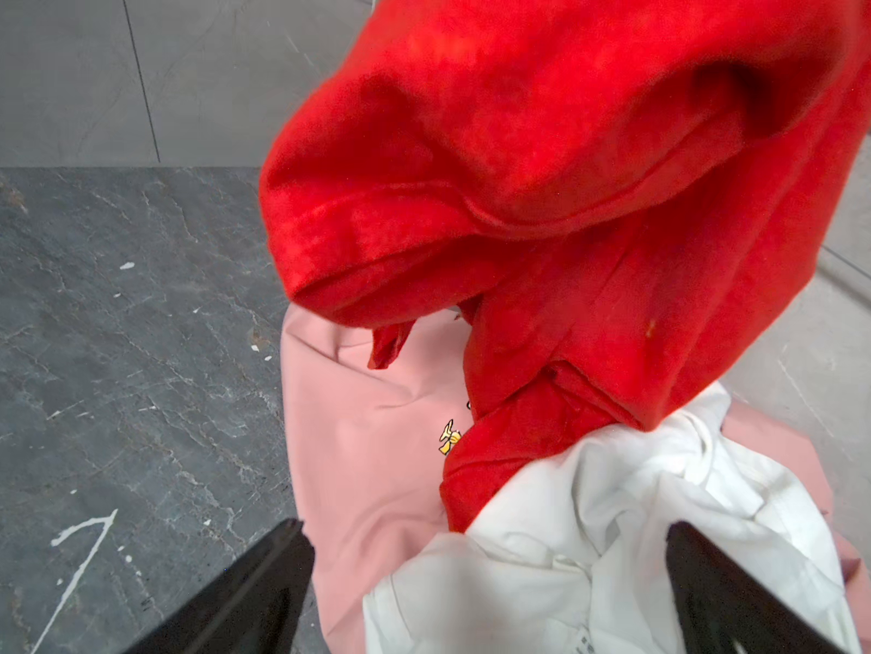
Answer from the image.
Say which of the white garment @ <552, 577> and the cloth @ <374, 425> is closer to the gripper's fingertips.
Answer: the white garment
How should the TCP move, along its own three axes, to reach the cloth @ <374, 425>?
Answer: left by 0.082 m / down by 0.097 m / forward by 0.152 m
